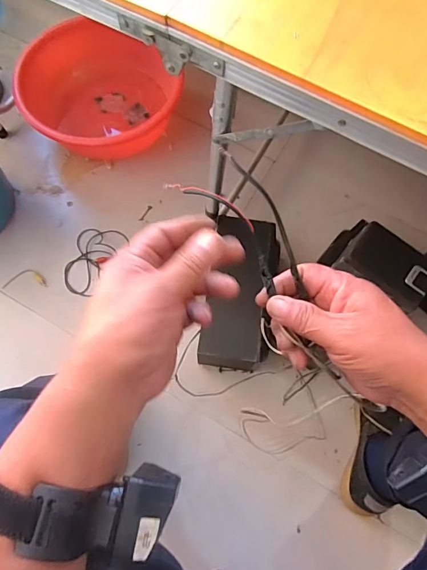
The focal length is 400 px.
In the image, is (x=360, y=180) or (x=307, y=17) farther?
(x=360, y=180)

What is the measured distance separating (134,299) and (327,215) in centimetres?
77.2

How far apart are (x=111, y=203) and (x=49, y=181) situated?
0.577 feet

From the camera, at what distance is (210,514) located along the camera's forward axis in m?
0.724

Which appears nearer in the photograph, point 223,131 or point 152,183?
point 223,131

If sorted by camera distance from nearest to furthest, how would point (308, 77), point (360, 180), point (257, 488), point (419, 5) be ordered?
point (308, 77) < point (419, 5) < point (257, 488) < point (360, 180)

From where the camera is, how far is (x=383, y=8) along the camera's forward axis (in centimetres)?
40.6

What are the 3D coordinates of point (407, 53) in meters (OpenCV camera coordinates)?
(0.191, -0.228, 0.392)

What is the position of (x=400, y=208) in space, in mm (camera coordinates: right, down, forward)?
(448, -182, 956)

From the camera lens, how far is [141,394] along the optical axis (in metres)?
0.256

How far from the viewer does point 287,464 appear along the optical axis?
75.4 cm

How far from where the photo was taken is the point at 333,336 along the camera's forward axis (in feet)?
0.917

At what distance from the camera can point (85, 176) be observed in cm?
93.2

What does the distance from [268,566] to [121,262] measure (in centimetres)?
68.7

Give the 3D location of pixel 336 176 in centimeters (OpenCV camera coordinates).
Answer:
(28.9, -25.6, 93.8)

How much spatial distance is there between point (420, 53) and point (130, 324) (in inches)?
15.33

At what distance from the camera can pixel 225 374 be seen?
31.91 inches

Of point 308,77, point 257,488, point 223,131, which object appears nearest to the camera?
point 308,77

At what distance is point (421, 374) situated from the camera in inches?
10.32

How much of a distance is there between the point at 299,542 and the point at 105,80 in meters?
1.107

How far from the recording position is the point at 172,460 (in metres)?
0.746

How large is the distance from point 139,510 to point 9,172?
89.9 cm

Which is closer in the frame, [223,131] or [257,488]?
[223,131]
